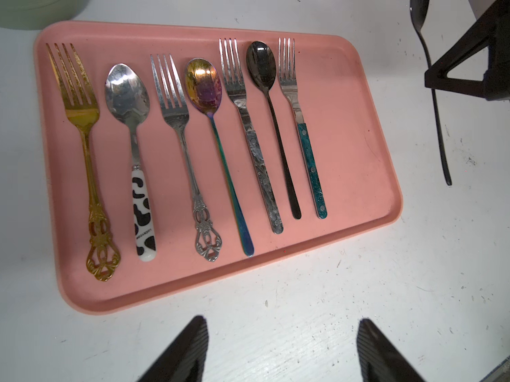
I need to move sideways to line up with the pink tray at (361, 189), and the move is 10.6 cm to the right.
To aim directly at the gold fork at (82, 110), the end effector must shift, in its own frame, up.
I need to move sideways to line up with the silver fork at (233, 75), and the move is 6.4 cm to the left.
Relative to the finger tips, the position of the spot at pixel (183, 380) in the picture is lower.
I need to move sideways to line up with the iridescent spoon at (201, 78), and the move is 9.2 cm to the left.
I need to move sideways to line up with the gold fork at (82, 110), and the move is 19.7 cm to the left.
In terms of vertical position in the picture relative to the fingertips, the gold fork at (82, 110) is further up.
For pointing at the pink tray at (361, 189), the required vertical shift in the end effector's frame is down.
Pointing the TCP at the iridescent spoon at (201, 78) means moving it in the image up.
